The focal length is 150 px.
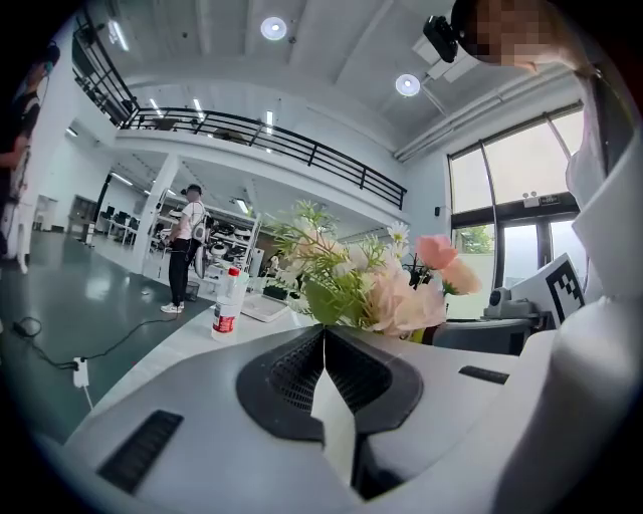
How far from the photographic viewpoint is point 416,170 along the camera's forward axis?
140.20 inches

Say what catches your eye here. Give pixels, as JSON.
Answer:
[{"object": "flowers", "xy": [374, 285]}]

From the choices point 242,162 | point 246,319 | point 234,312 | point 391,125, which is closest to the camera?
point 234,312

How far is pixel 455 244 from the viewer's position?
258.8cm

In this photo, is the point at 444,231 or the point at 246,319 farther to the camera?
the point at 444,231

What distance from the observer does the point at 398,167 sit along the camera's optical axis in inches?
156.04

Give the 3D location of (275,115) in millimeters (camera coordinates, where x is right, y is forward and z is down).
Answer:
(-1792, 4490, -5307)

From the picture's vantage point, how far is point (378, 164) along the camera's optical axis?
12.195 feet

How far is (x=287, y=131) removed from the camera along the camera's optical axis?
9.159ft

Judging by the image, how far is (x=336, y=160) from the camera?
3.193 meters

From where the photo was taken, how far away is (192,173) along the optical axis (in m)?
2.928

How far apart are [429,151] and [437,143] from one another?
1.044 feet

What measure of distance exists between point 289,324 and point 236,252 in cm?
233.1

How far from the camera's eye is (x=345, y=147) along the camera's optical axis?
343.0 cm

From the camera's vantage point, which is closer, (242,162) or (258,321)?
(258,321)

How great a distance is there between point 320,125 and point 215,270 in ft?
14.356

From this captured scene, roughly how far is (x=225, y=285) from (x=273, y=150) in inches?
124.19

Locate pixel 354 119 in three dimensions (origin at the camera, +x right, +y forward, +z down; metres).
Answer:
(0.894, 3.425, -3.803)
